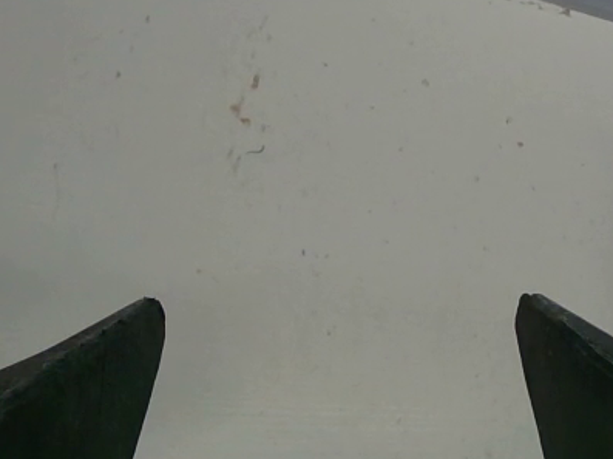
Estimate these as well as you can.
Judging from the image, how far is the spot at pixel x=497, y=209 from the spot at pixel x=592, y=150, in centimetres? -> approx. 14.6 centimetres
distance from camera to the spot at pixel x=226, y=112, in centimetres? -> approx. 48.9 centimetres
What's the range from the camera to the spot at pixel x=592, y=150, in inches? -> approx. 22.7 inches
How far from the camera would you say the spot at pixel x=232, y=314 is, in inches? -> approx. 16.8 inches
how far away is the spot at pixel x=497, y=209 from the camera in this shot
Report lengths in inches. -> approx. 20.4 inches
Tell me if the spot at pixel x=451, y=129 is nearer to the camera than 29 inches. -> yes
